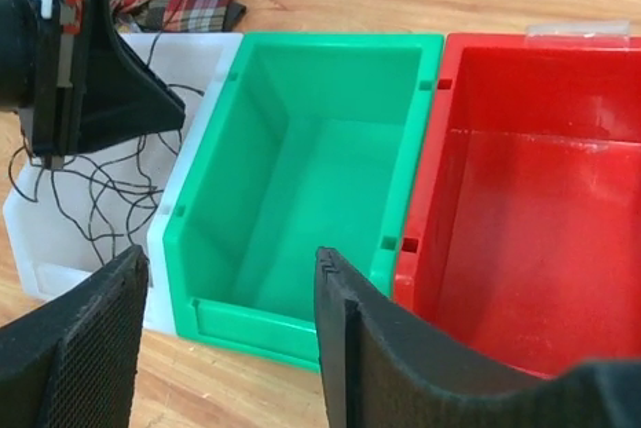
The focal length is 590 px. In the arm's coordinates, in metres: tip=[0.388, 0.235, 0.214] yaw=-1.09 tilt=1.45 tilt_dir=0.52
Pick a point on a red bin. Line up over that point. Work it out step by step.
Red bin: at (563, 263)
Where the gripper would land: (370, 420)
Error right in the image ≈ 0.110 m
Error up in the image ≈ 0.071 m
Image right, in the arm's axes = (cos(yaw), sin(yaw)) = (cos(-1.09), sin(-1.09)) = (0.462, -0.887)
Image up, in the arm's axes = (-sin(yaw), cos(yaw)) = (0.887, 0.462)
Move = error right × image right + error up × image up = 0.110 × (0.462, -0.887) + 0.071 × (0.887, 0.462) = (0.114, -0.065) m
Goal = tip + move = (0.388, 0.235) + (0.114, -0.065) = (0.502, 0.170) m
Length of the move = √(0.114² + (-0.065)²) = 0.131 m
Lined up before the move (within 0.02 m)? 0.131 ≥ 0.02, so no
